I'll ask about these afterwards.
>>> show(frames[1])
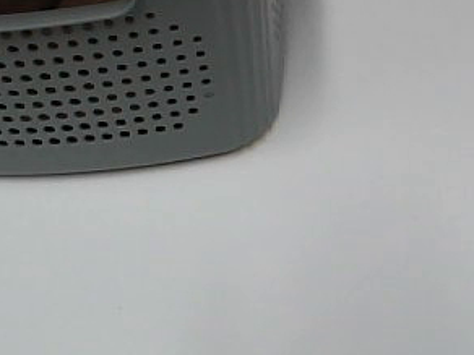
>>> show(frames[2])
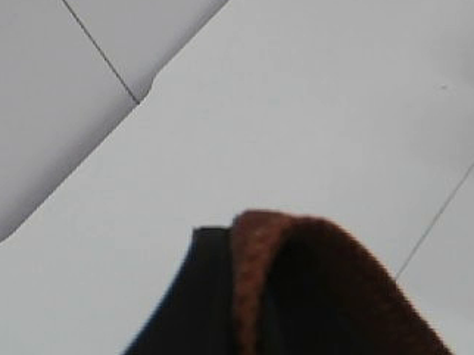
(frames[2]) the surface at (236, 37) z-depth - 1215 millimeters.
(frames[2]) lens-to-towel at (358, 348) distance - 84 millimeters.
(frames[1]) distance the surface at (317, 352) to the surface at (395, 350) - 37 millimeters.
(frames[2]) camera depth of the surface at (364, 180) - 897 millimeters.
